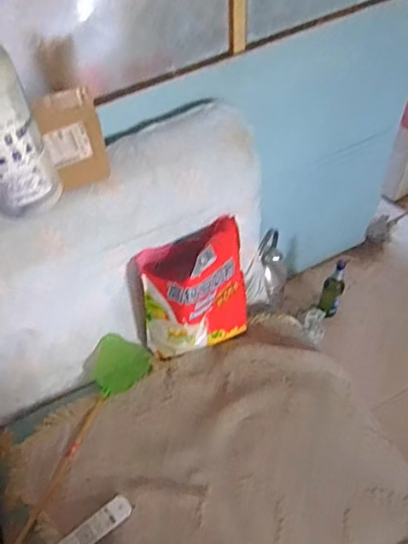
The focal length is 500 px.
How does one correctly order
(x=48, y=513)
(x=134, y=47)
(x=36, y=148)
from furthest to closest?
(x=134, y=47)
(x=48, y=513)
(x=36, y=148)

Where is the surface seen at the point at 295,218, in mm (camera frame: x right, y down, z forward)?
(323, -185, 1830)

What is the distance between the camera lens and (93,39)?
1058mm

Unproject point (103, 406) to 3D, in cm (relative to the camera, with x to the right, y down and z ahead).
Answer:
(-23.7, 31.9, 114.9)

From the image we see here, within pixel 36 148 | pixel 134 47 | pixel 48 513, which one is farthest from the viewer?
pixel 134 47

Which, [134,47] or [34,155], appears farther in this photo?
[134,47]

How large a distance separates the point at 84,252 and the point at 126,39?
0.45m

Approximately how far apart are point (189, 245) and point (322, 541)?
690 mm

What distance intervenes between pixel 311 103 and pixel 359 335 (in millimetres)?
851

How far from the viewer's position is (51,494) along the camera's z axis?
1018 millimetres

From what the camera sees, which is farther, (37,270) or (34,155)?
(37,270)

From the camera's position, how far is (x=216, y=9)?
114.9 centimetres

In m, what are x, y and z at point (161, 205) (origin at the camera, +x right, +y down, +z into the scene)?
(-0.090, -0.137, 1.073)

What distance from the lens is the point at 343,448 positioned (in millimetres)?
1084

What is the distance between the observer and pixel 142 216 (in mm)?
1062

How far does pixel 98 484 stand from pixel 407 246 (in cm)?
161.6

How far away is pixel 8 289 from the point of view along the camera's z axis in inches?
39.55

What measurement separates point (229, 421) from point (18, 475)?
48.6 centimetres

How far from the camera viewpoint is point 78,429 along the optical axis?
1.11m

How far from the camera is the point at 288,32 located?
130.1 centimetres

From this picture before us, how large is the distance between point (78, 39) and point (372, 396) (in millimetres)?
1369

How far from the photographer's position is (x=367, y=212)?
6.576 ft

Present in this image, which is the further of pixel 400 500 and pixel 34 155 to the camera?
pixel 400 500
